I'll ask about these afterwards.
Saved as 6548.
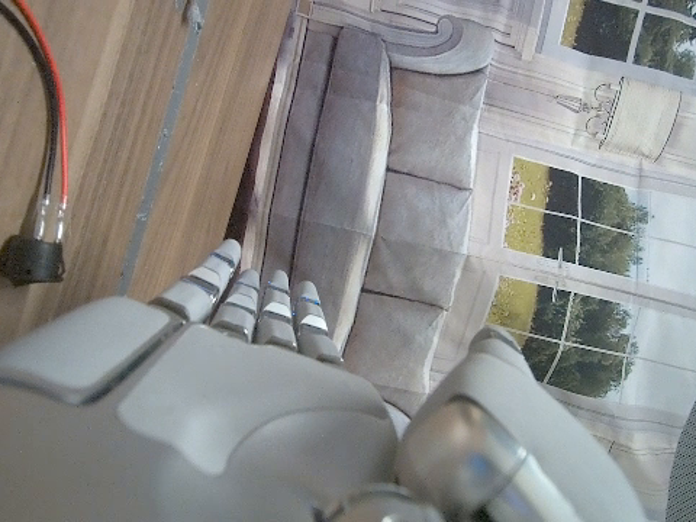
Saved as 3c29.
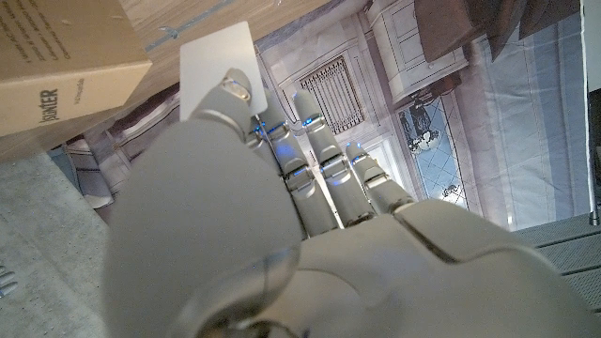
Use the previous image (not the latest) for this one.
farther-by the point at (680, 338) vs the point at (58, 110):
435 mm
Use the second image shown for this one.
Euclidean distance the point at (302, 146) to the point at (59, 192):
904 mm
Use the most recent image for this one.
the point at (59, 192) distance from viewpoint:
766 mm
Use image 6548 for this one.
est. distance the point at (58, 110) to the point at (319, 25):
506 mm
